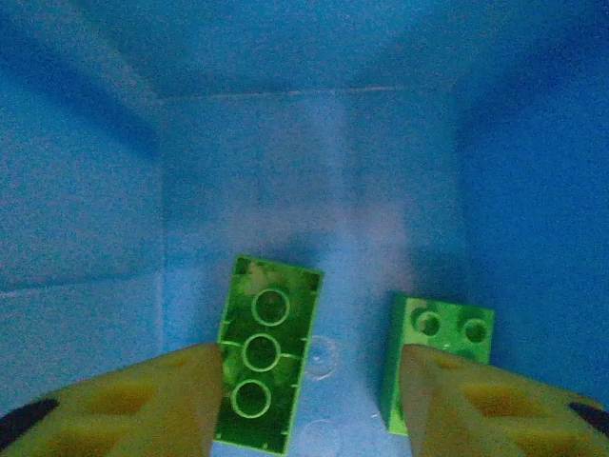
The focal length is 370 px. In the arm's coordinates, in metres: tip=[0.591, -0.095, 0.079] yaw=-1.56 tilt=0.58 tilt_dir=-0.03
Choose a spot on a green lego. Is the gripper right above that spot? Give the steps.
Green lego: at (271, 304)
Where the gripper would land: (307, 337)
Gap right in the picture ≈ -0.013 m
Gap up in the picture ≈ 0.012 m
Picture right, in the arm's axes = (cos(yaw), sin(yaw)) = (cos(-1.56), sin(-1.56)) = (0.011, -1.000)
Picture up, in the arm's axes = (-sin(yaw), cos(yaw)) = (1.000, 0.011)
Move = gap right × picture right + gap up × picture up = -0.013 × (0.011, -1.000) + 0.012 × (1.000, 0.011) = (0.012, 0.013) m
Target = tip + move = (0.591, -0.095) + (0.012, 0.013) = (0.603, -0.082) m
Length of the move = √(0.012² + 0.013²) = 0.018 m
Lined up (within 0.02 m)? 0.018 < 0.02, so yes
